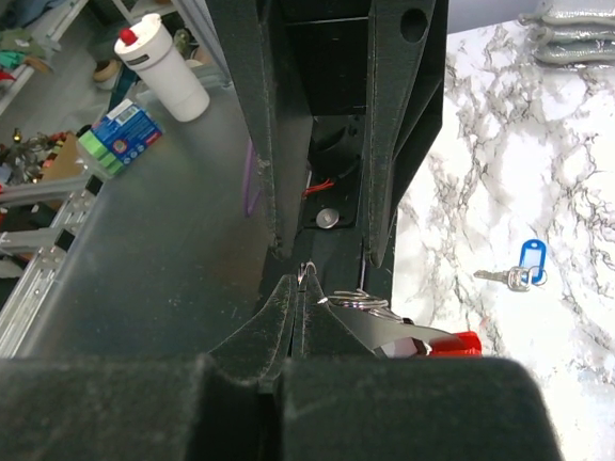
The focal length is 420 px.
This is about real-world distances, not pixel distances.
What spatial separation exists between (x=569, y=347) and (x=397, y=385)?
1.321 feet

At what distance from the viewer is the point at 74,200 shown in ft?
2.510

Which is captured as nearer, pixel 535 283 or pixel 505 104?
pixel 535 283

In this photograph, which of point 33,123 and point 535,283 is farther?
point 33,123

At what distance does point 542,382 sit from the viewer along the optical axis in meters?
0.350

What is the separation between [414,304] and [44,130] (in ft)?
8.102

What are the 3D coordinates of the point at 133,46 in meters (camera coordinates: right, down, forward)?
(-0.273, -0.290, 0.659)

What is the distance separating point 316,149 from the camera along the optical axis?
51.2cm

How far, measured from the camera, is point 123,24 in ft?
8.658

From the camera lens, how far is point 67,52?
2517mm

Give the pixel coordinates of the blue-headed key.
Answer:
(531, 261)

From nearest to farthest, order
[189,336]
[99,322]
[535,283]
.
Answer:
[535,283] < [189,336] < [99,322]

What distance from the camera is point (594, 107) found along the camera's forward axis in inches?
18.77

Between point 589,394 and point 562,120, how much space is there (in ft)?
1.027

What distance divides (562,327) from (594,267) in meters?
0.068

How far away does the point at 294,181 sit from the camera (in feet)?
0.569

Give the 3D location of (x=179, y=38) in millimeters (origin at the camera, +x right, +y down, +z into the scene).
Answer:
(-654, -983, 2146)

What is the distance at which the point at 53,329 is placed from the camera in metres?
0.615
